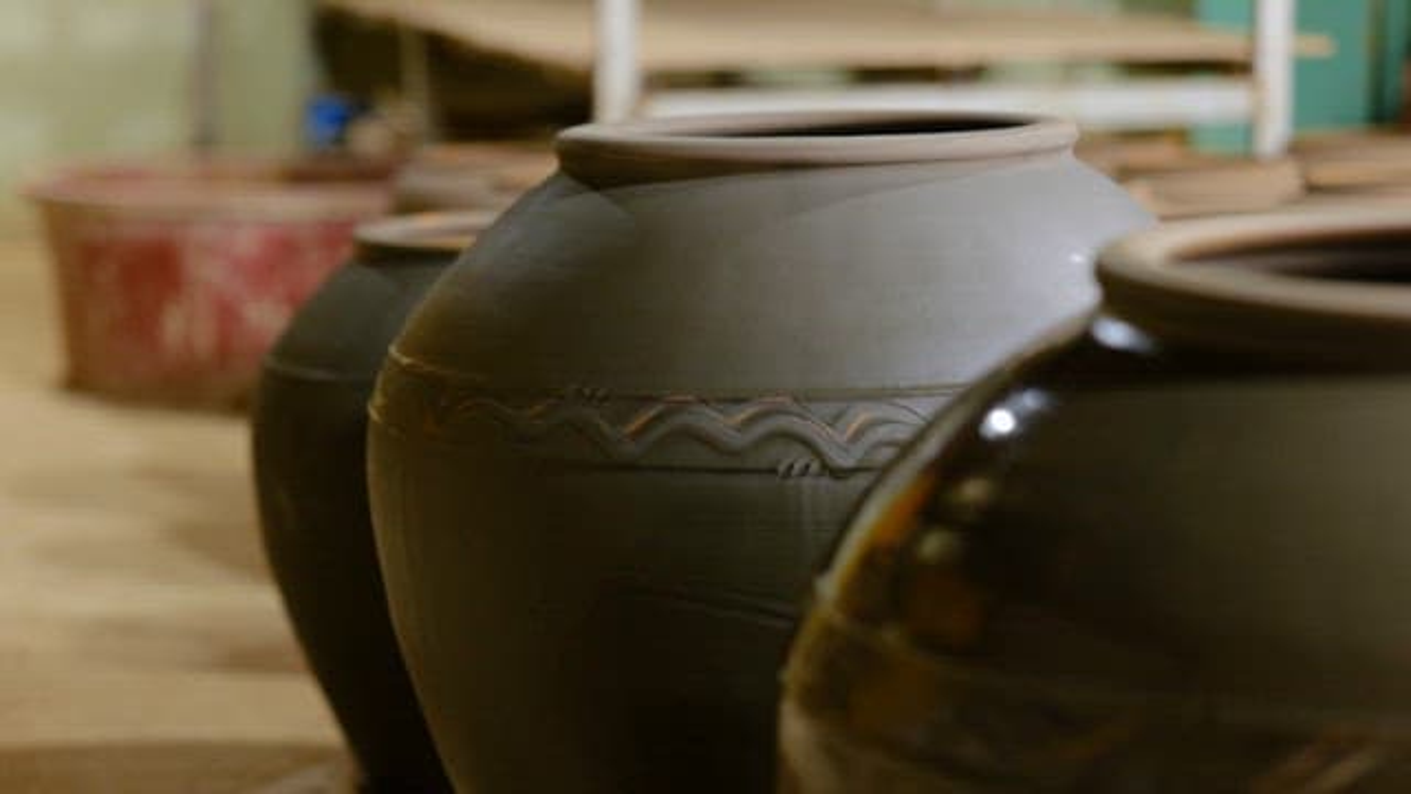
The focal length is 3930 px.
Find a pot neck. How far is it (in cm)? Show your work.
Location: (801, 144)
Endpoints: (558, 153), (1074, 131)
Apparent span = √((1074 − 558)² + (153 − 131)²) = 516 px
True span ≈ 33.5 cm
Distance = focal length × true span ÷ apparent span = 3930 × 33.5 ÷ 516 = 255.1 cm
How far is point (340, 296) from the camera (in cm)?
312.9
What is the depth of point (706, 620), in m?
2.45
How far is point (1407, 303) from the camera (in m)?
1.89
